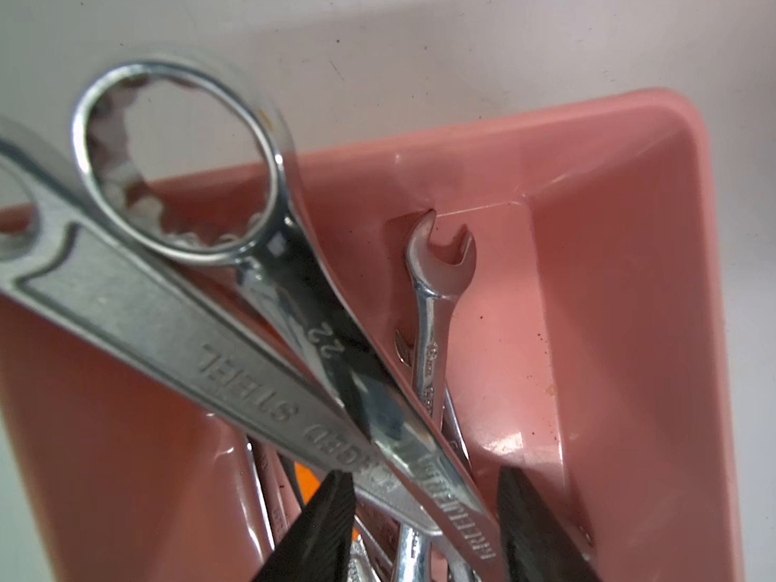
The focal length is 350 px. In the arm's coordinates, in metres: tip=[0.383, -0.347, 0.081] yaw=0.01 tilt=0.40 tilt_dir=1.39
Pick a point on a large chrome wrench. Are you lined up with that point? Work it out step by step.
Large chrome wrench: pixel (285, 287)
Spot straight below the gripper: (427, 467)
Gap right in the picture ~ -0.031 m
Gap up in the picture ~ 0.051 m
Picture right, in the arm's axes = (cos(yaw), sin(yaw)) = (cos(0.01), sin(0.01)) = (1.000, 0.010)
Picture up, in the arm's axes = (-sin(yaw), cos(yaw)) = (-0.010, 1.000)
Move = gap right * picture right + gap up * picture up = -0.031 * (1.000, 0.010) + 0.051 * (-0.010, 1.000) = (-0.032, 0.051) m
Target = tip + move = (0.383, -0.347) + (-0.032, 0.051) = (0.351, -0.296) m
Distance to move = sqrt((-0.032)**2 + 0.051**2) = 0.060 m
Lined up (within 0.02 m)? 0.060 >= 0.02, so no
